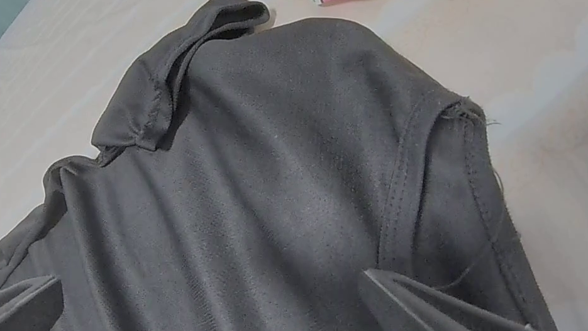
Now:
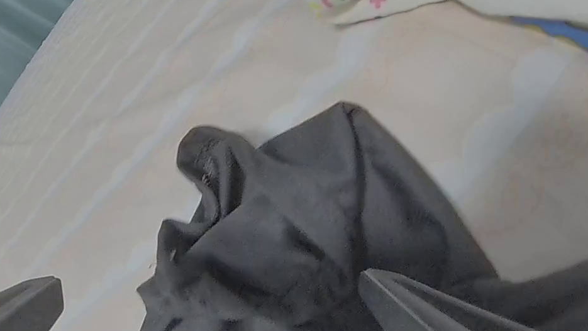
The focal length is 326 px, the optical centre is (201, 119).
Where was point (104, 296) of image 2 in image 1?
[69, 120]
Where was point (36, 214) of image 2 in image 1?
[37, 87]
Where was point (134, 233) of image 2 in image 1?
[91, 84]
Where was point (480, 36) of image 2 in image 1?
out of view
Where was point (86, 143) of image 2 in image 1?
[76, 39]
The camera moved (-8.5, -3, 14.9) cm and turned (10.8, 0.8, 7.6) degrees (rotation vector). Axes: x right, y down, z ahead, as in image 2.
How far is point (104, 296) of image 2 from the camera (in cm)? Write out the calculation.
Same point in image 1: (69, 120)
Lens distortion: too large to triangulate
Depth by eye ≈ 19.6 cm
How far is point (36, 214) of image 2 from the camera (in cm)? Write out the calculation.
Same point in image 1: (37, 87)
Lens distortion: too large to triangulate
Depth by eye ≈ 34.2 cm
